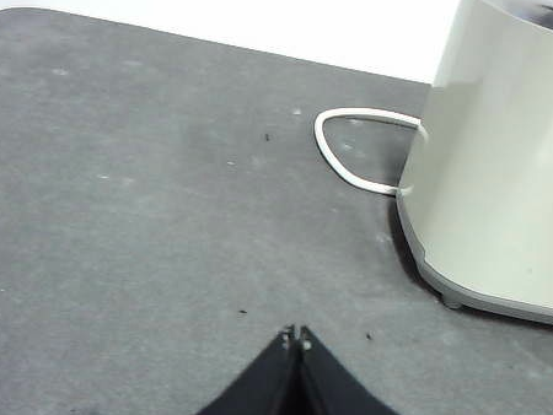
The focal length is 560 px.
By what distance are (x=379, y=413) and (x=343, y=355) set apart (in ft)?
0.712

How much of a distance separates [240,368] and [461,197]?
156 millimetres

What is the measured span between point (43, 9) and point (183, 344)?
24.39 inches

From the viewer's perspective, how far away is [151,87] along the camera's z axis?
22.93 inches

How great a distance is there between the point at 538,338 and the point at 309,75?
46.5 centimetres

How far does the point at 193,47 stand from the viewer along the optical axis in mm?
723

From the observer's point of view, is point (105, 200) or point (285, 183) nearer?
point (105, 200)

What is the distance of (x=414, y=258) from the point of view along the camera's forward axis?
359 millimetres

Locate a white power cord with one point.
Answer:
(333, 161)

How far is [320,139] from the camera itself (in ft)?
1.743

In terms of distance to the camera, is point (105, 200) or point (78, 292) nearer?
point (78, 292)

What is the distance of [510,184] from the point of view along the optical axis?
293mm

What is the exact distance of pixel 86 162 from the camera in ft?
1.408

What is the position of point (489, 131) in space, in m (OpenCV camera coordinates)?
(0.113, -0.040, 0.294)

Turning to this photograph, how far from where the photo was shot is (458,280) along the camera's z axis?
33.0 cm

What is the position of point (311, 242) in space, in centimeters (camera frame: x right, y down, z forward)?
(2.5, 2.5, 38.8)

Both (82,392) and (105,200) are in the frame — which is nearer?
(82,392)

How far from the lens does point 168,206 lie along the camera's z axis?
0.397m
